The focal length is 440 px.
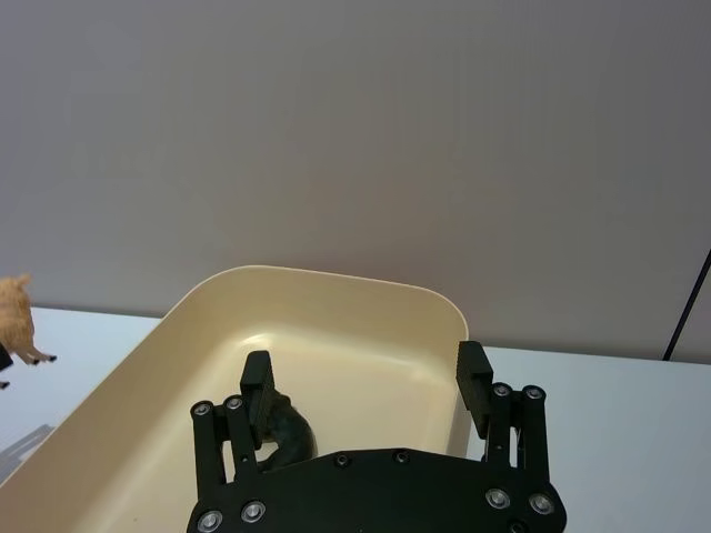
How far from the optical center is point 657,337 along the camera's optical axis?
1.139 ft

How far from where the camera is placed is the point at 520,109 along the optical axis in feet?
0.847

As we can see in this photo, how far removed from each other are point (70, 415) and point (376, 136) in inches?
11.13

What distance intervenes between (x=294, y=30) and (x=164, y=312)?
35.0cm

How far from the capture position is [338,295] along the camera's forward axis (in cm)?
38.5

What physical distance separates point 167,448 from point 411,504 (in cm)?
31.5

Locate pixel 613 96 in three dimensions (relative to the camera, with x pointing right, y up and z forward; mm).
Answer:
(145, 95, 241)

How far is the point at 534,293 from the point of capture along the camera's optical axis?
349mm

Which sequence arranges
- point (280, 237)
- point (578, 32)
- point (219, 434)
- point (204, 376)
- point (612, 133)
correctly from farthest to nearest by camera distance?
point (204, 376)
point (280, 237)
point (612, 133)
point (578, 32)
point (219, 434)

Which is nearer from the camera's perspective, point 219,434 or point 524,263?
point 219,434

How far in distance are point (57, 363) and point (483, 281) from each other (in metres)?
0.444

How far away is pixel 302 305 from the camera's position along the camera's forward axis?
0.408 meters

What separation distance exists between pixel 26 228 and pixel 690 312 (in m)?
0.609

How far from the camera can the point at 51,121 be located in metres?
0.348

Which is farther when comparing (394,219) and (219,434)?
(394,219)

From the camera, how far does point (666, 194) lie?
271 millimetres

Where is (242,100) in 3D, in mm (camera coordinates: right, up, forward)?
(-76, 114, 297)

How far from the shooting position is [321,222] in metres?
0.353

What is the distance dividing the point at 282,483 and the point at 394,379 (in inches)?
10.78

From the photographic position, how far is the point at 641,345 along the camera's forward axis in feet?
1.172

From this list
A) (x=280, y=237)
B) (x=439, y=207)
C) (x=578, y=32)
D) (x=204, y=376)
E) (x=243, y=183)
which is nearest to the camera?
(x=578, y=32)

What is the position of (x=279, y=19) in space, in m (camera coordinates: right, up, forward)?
(-0.044, 0.147, 0.257)
